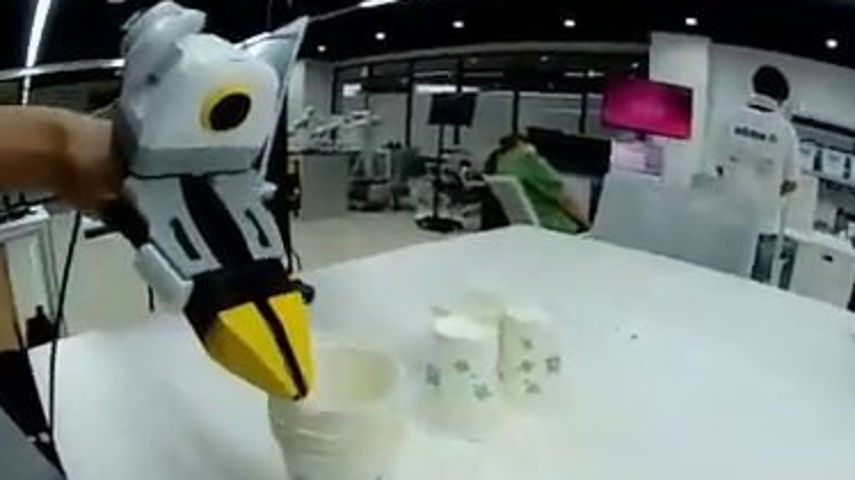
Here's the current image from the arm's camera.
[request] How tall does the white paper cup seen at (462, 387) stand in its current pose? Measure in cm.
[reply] roughly 8.6 cm
